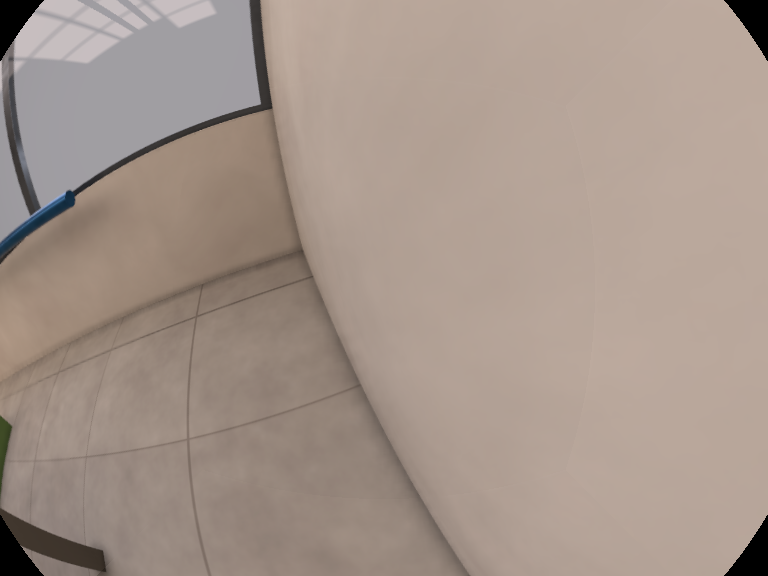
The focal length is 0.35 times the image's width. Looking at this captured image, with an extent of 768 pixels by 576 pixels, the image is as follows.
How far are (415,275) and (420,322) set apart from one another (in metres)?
0.03

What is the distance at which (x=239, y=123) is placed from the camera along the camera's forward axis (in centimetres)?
65.7

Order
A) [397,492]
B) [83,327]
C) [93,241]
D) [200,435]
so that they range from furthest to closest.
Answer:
[83,327], [93,241], [200,435], [397,492]

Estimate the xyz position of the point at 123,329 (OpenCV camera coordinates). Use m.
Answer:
(-1.051, 0.167, 0.711)

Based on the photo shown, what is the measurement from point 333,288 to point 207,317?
0.60 m

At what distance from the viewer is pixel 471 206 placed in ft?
0.23

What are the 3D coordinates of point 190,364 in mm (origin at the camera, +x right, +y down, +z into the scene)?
(-546, 216, 600)

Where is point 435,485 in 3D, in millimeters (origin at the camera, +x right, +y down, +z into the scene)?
(53, 205, 223)

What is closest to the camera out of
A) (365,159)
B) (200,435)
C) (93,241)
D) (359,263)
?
(365,159)

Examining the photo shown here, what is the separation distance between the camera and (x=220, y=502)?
333 millimetres

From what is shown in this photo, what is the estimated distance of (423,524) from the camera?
0.32 meters

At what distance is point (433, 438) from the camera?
6.87 inches

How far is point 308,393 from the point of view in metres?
0.54

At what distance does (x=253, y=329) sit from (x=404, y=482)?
56.3cm

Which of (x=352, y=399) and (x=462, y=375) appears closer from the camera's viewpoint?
(x=462, y=375)

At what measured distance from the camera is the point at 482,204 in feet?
0.21

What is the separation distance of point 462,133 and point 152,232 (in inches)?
42.14

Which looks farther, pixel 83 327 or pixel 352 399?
pixel 83 327

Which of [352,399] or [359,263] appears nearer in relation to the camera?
[359,263]

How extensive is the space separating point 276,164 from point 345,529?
3.267 feet

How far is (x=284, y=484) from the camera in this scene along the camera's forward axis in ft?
1.25

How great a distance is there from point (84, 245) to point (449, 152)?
1.25 meters

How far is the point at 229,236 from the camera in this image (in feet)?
2.81
